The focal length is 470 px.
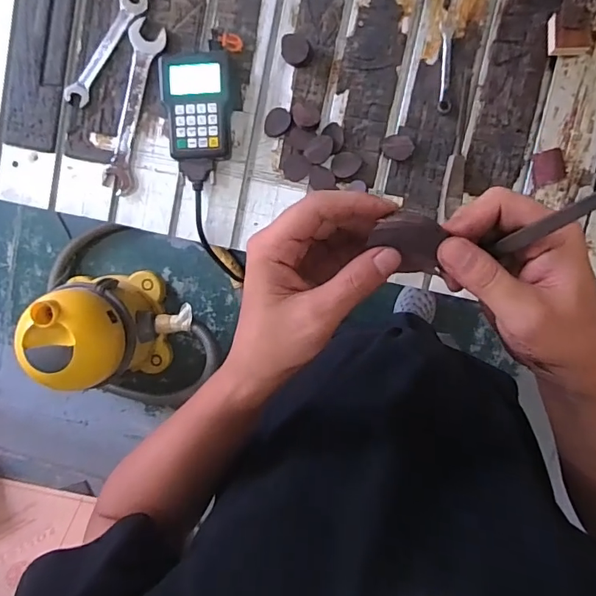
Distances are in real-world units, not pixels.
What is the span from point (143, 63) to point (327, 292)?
0.620 m

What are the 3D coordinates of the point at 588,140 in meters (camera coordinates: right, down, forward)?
(0.415, -0.225, 0.666)

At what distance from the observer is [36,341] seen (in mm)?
1154

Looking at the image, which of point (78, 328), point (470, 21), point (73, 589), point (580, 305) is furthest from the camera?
point (78, 328)

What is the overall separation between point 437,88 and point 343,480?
592 millimetres

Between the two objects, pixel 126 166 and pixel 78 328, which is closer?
pixel 126 166

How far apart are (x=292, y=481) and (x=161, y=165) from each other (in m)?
0.575

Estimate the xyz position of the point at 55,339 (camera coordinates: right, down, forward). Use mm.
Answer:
(-593, 101, 1139)

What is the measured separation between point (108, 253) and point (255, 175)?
0.980 meters

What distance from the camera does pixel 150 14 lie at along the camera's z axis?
696mm

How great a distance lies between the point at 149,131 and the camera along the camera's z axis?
725 millimetres

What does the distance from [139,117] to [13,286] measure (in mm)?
1122

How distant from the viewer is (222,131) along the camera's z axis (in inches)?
26.57

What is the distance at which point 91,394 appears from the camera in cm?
155.3

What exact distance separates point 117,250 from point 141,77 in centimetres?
90.4

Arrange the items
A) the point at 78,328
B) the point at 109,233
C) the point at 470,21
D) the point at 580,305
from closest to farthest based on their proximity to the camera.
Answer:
the point at 580,305 < the point at 470,21 < the point at 78,328 < the point at 109,233

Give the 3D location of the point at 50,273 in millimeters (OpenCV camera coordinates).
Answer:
(-798, -78, 1502)

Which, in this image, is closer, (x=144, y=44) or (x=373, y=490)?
(x=373, y=490)

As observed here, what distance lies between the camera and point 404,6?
0.670 meters

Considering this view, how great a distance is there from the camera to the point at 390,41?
0.676 meters

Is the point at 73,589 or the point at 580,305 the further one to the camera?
the point at 73,589

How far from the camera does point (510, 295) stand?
246 mm

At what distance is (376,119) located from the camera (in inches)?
26.90
